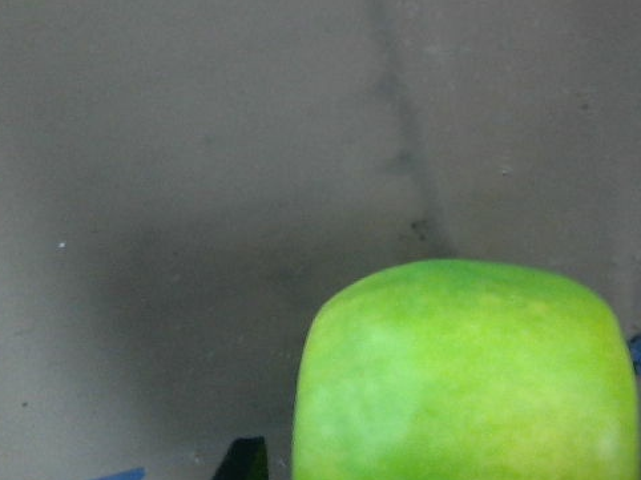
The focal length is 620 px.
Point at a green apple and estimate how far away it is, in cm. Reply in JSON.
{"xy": [467, 403], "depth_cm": 10.5}
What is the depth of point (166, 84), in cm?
15.7
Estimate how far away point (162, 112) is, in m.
0.16
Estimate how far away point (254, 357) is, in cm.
17.6
